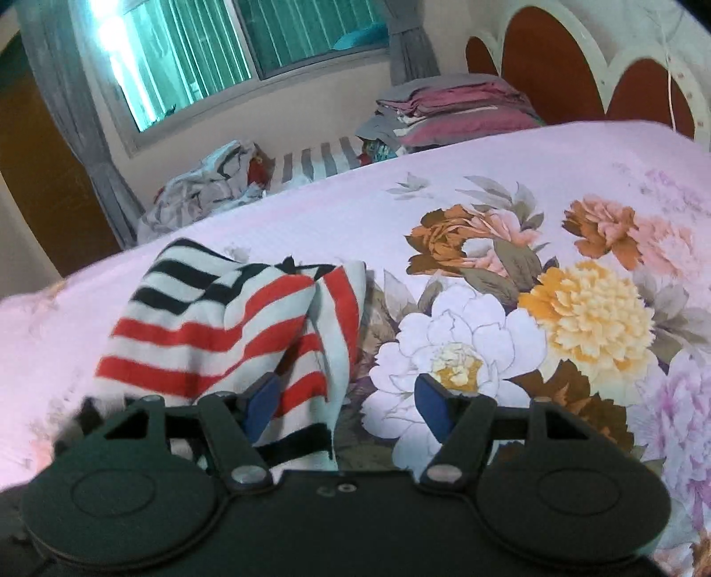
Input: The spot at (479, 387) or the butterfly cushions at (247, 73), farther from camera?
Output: No butterfly cushions visible
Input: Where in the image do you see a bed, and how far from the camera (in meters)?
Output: (310, 213), 0.405 meters
